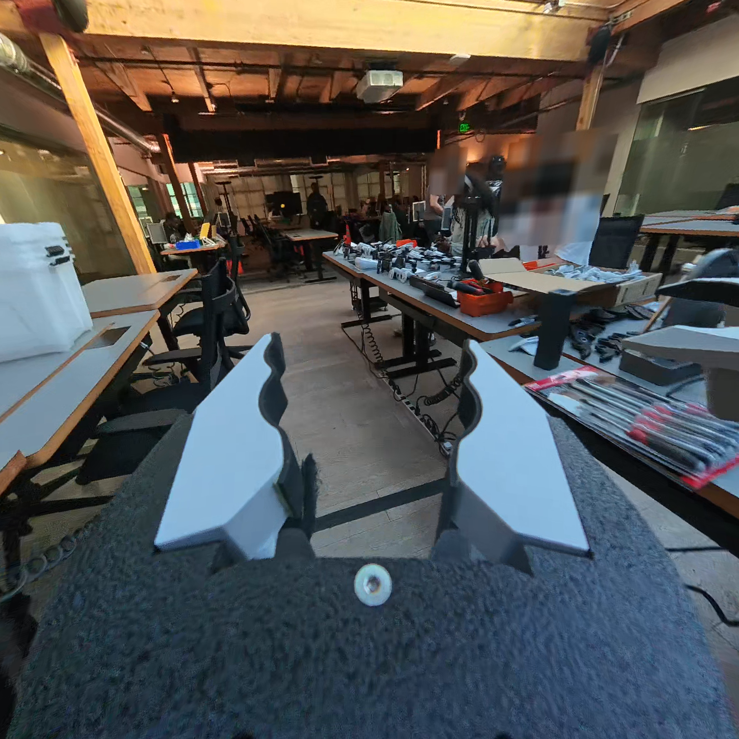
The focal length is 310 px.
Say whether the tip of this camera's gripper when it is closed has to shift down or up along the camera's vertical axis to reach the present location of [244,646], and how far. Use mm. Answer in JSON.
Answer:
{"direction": "down", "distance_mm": 54}

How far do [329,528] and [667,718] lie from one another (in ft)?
4.480

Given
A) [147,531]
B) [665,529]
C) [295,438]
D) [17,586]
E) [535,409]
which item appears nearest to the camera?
[147,531]

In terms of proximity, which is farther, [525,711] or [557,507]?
[557,507]

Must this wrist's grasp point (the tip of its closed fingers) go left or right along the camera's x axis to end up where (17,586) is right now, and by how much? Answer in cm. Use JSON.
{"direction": "left", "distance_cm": 66.9}

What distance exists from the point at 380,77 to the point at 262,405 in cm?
593.6

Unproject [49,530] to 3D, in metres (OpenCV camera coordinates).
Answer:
(-1.367, 0.687, 1.326)

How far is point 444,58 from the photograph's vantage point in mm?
4400

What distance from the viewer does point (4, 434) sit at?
2.377ft

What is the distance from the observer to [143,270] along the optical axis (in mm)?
4220

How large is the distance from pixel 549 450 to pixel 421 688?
0.058m

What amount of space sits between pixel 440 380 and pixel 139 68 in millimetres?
6184

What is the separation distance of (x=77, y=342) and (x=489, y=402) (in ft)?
5.612

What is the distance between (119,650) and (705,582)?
1.604m

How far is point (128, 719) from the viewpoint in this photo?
3.8cm

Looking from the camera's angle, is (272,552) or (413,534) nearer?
(272,552)

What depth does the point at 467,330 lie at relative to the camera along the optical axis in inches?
41.44

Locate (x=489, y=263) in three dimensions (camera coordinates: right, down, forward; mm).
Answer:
(485, -431, 1255)

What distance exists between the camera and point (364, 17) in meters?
3.838

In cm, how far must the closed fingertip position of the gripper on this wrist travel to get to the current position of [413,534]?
125.1

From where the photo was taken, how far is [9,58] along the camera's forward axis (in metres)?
2.968

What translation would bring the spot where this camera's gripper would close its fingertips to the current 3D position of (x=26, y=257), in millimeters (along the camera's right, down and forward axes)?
(-1126, -353, 865)

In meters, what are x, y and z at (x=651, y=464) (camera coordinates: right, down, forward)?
(0.456, 0.154, 0.502)

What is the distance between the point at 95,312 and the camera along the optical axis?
5.204 feet

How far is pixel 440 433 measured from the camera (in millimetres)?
1577

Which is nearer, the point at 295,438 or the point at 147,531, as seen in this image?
the point at 147,531

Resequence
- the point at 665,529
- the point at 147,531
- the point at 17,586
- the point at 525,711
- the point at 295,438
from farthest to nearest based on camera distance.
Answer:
1. the point at 295,438
2. the point at 665,529
3. the point at 17,586
4. the point at 147,531
5. the point at 525,711
